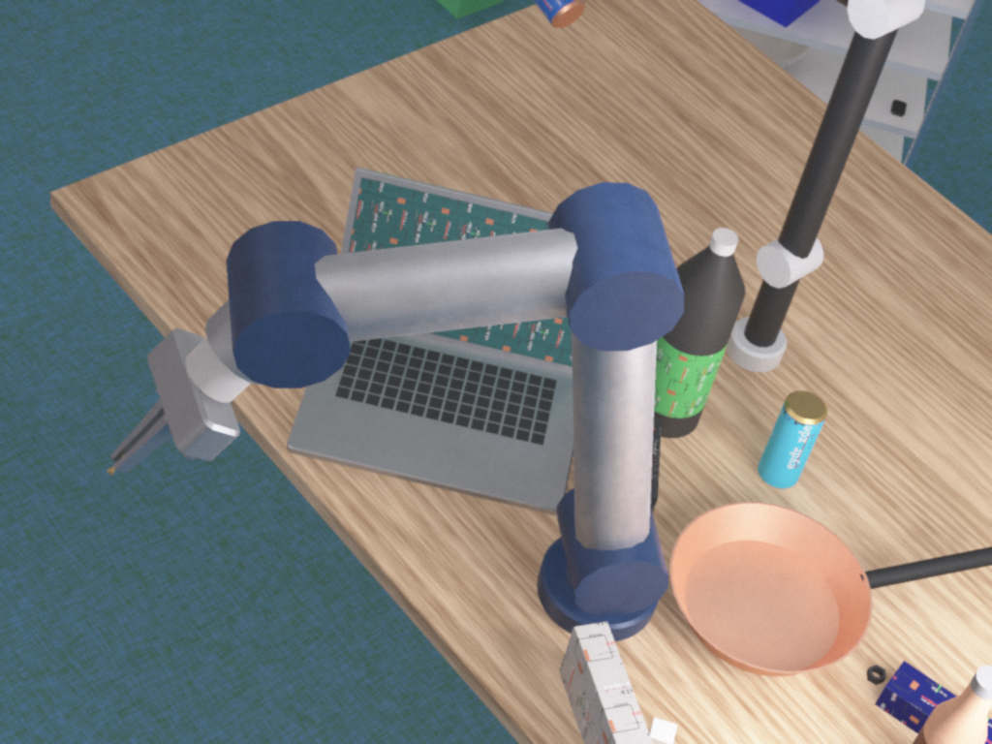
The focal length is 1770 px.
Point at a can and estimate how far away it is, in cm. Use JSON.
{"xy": [791, 439], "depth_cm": 213.3}
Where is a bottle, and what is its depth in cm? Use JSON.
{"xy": [697, 334], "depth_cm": 209.3}
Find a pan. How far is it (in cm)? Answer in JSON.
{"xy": [783, 587], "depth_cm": 209.9}
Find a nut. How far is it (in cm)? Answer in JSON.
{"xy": [873, 677], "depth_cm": 202.5}
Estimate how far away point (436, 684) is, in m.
2.81
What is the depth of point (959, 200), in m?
3.82
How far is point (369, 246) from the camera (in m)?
2.22
